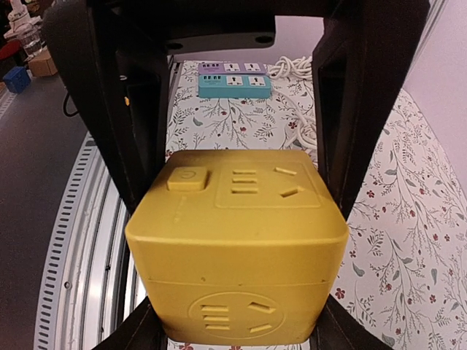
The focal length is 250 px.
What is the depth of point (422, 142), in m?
0.52
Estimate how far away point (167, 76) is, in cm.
10.5
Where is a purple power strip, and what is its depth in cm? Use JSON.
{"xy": [217, 67], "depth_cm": 54.0}
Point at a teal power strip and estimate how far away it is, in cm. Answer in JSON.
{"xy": [213, 87], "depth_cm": 49.8}
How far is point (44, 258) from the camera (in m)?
0.30
